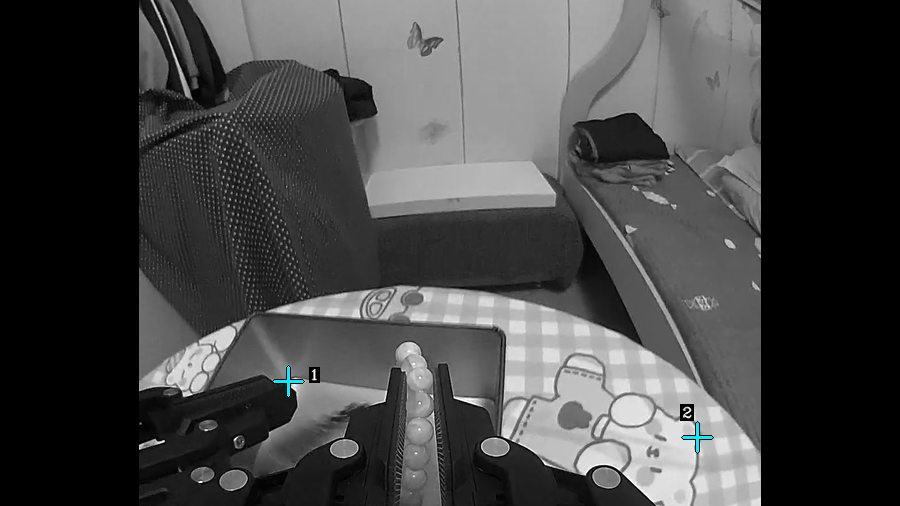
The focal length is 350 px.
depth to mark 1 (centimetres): 21.6
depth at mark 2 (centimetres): 16.4
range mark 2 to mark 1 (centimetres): 28.0
